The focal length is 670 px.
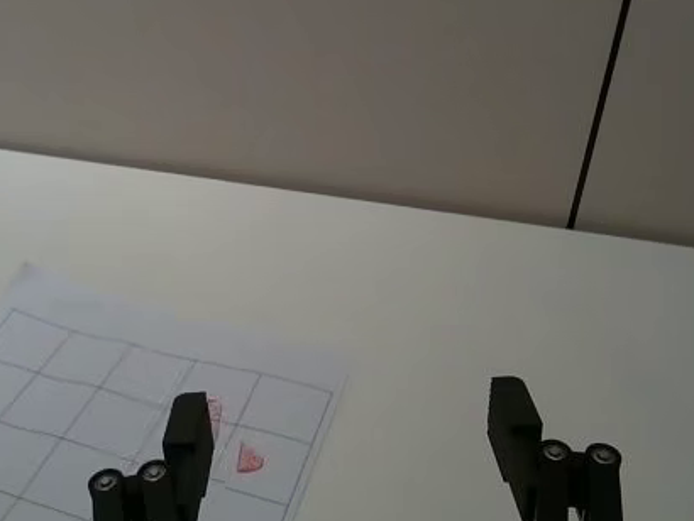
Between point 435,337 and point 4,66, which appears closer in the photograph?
point 435,337

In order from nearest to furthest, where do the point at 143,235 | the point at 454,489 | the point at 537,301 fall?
the point at 454,489
the point at 537,301
the point at 143,235

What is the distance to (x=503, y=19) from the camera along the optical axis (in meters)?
0.373

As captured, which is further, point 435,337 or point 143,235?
point 143,235

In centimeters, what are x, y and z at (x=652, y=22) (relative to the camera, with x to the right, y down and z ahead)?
(16.4, -12.8, 35.4)

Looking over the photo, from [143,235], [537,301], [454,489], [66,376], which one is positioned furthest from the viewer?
[143,235]

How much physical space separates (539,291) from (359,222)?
12.4 centimetres

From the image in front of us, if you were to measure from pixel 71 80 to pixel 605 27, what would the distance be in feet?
1.178

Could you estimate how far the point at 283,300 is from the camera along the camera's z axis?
400mm

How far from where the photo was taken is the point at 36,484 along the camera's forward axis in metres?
0.316

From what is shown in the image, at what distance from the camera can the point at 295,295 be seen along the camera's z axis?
40.2 centimetres

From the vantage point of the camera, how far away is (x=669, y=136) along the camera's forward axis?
1.286ft

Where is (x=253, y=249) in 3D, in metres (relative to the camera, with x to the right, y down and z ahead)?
(-0.061, -0.007, 0.431)

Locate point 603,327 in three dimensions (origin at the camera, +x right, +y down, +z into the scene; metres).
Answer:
(0.146, 0.038, 0.383)

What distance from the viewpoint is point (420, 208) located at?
457 millimetres

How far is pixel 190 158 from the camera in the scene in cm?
49.1

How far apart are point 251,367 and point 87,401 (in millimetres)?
87

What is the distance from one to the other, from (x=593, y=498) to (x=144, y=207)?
377mm

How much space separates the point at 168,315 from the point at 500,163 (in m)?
0.229

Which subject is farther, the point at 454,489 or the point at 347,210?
the point at 347,210

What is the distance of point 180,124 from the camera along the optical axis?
47.5 cm

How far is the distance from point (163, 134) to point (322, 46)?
0.480 feet

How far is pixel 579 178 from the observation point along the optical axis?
1.405ft
